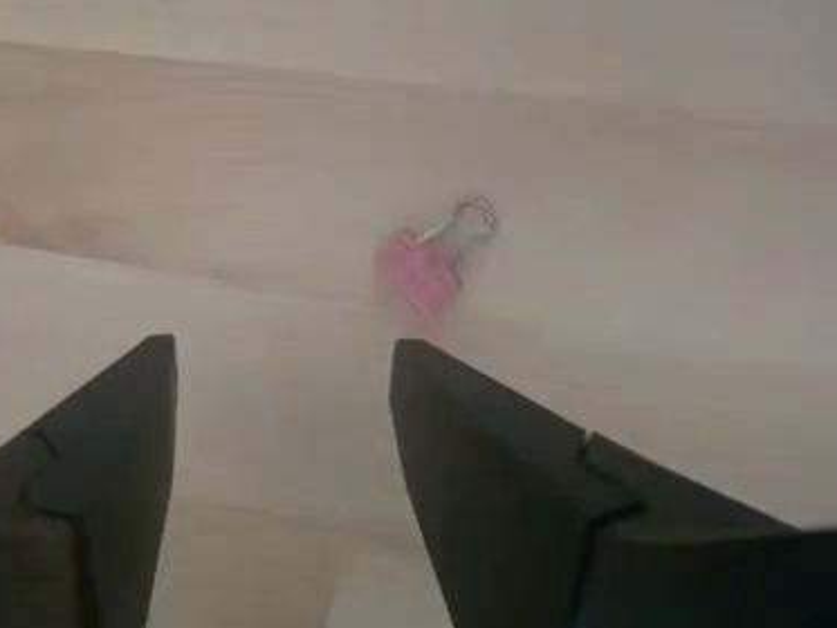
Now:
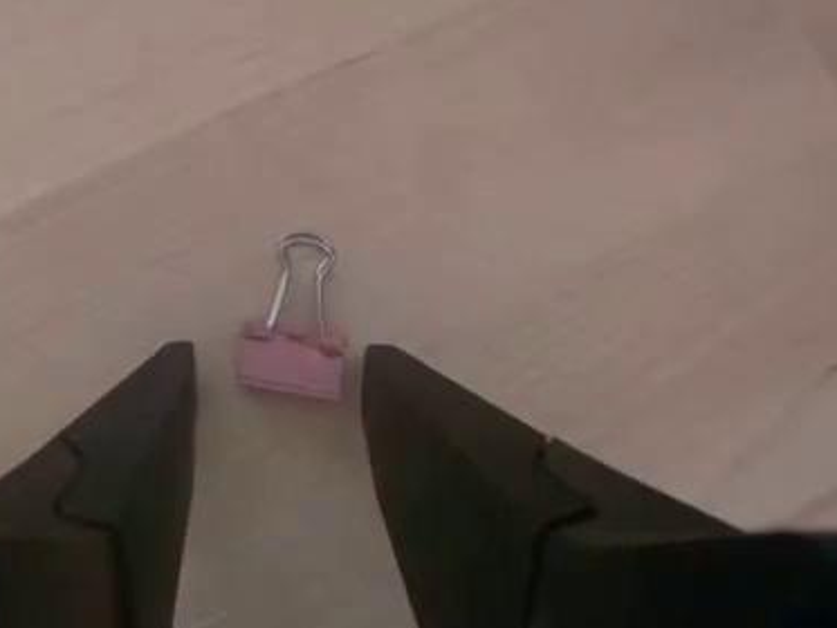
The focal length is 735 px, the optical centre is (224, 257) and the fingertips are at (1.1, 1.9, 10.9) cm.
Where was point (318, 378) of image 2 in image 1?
[429, 294]
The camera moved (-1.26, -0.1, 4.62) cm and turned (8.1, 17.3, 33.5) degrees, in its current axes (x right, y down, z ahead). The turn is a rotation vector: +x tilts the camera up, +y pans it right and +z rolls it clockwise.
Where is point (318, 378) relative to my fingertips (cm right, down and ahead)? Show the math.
In image 1: (429, 294)
Lens distortion: small
Corrected for the turn = (429, 294) rotated by (-8.1, -17.3, -33.5) degrees = (231, 337)
Disparity in x = 231 - 318 = -87 px
Pixels from centre = 231 - 224 = 7 px
Depth = (focal length · move right - pixels from centre · move ahead) / disparity = (735 · (-1.26) - 7 · 4.62) / (-87) = (-926.1 - 32.34) / (-87) = -958.44 / (-87) = 11.0 cm
Right of the camera = (x - centre x) · depth / focal length = (318 - 224) · 11.0 / 735 = 1.4 cm
Down from the camera = (y - centre y) · depth / focal length = (378 - 257) · 11.0 / 735 = 1.8 cm
From the fingertips = (right, down, depth) - fingertips = (1.4, 1.8, 11.0) - (1.1, 1.9, 10.9) = (0.3, -0.1, 0.1) cm
Would closing now pinch that exact spot? yes
